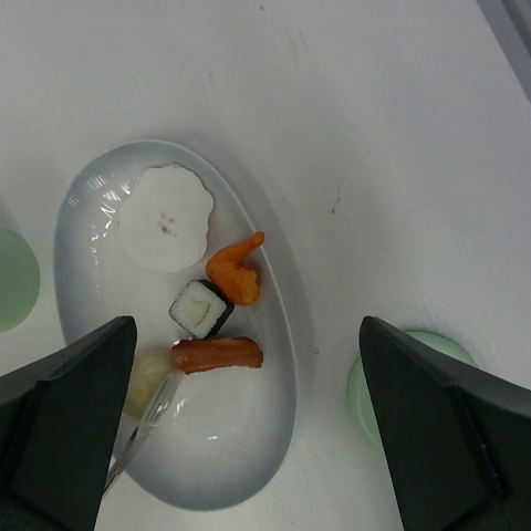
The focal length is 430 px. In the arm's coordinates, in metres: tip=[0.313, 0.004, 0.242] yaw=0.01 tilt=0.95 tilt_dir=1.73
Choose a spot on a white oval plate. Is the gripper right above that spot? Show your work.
White oval plate: pixel (220, 441)
Going straight down, the gripper lands at: (305, 309)
Error right in the image ≈ -0.075 m
Error up in the image ≈ -0.114 m
Image right, in the arm's axes = (cos(yaw), sin(yaw)) = (cos(0.01), sin(0.01)) = (1.000, 0.010)
Image up, in the arm's axes = (-sin(yaw), cos(yaw)) = (-0.010, 1.000)
Move = error right × image right + error up × image up = -0.075 × (1.000, 0.010) + (-0.114) × (-0.010, 1.000) = (-0.074, -0.115) m
Goal = tip + move = (0.313, 0.004) + (-0.074, -0.115) = (0.239, -0.111) m
Length of the move = √((-0.074)² + (-0.115)²) = 0.137 m
Lined up (within 0.02 m)? 0.137 ≥ 0.02, so no
